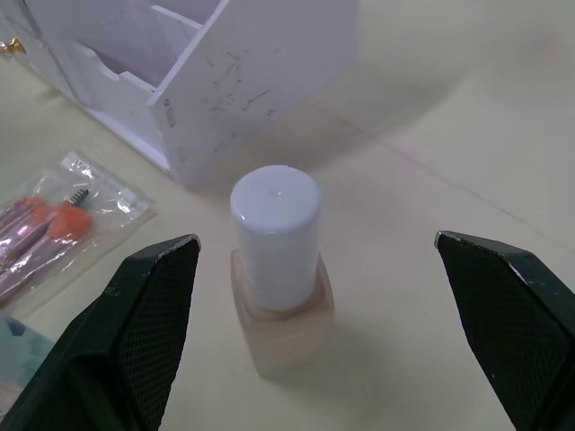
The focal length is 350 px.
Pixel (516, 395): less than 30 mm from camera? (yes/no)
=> no
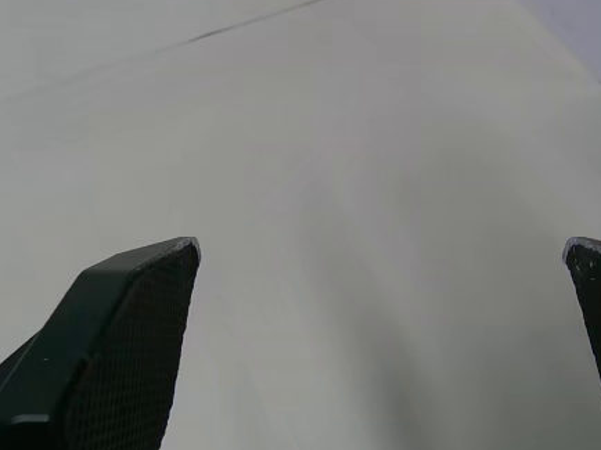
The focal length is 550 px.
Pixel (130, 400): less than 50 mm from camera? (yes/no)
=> no
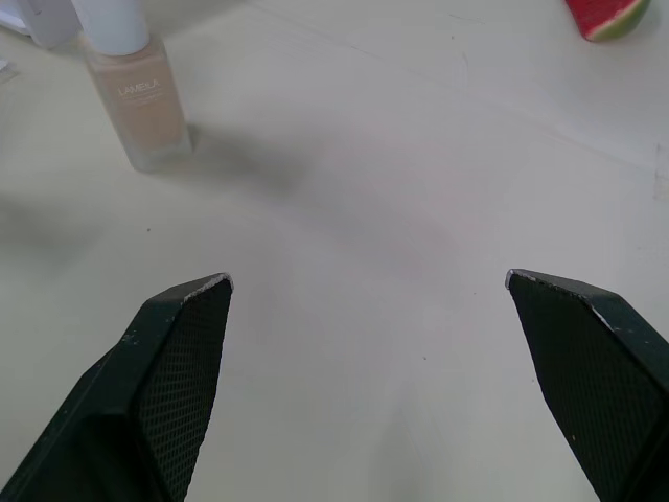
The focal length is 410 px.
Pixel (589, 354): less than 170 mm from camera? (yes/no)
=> yes
